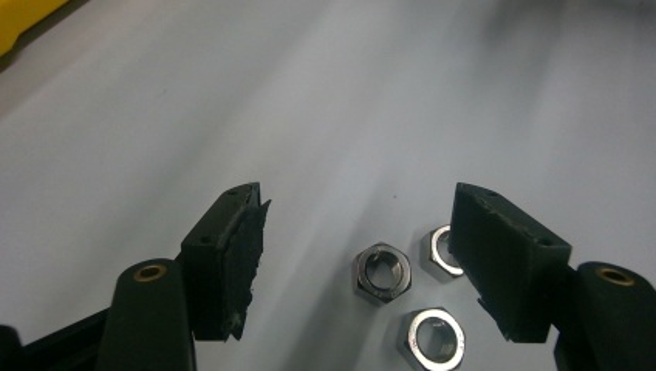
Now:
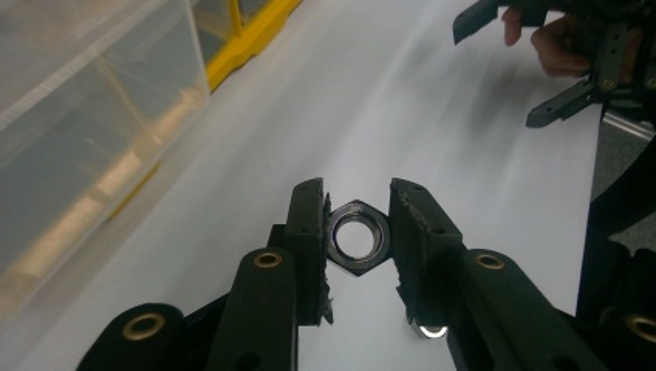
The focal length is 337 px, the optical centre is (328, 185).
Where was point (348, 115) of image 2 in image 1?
[301, 25]
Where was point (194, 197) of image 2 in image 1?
[35, 140]
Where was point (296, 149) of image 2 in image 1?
[216, 70]
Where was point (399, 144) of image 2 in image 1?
[379, 62]
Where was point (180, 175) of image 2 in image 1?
[17, 108]
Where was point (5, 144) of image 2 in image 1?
out of view
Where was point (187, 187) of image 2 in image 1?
[27, 126]
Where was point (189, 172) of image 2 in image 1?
[35, 104]
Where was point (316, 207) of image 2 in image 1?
on the gripper
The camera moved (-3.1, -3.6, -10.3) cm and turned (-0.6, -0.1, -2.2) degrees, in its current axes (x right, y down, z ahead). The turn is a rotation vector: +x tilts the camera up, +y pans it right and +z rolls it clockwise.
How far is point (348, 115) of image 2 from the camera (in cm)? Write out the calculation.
In image 1: (301, 25)
Lens distortion: small
Corrected for the turn = (301, 25) rotated by (0.6, 0.1, 2.2) degrees = (308, 20)
Disparity in y = 20 - 115 = -95 px
Pixels from centre = 20 - 185 = -165 px
Depth = (focal length * move down - pixels from centre * move ahead) / disparity = (337 * (-3.6) - (-165) * (-10.3)) / (-95) = (-1213.2 - 1699.5) / (-95) = -2912.7 / (-95) = 30.7 cm
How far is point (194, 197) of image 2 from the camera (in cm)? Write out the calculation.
In image 1: (35, 140)
Lens distortion: small
Corrected for the turn = (35, 140) rotated by (0.6, 0.1, 2.2) degrees = (38, 125)
Disparity in x = 38 - 194 = -156 px
Pixels from centre = 38 - 328 = -290 px
Depth = (focal length * move right - pixels from centre * move ahead) / disparity = (337 * (-3.1) - (-290) * (-10.3)) / (-156) = (-1044.7 - 2987) / (-156) = -4031.7 / (-156) = 25.8 cm
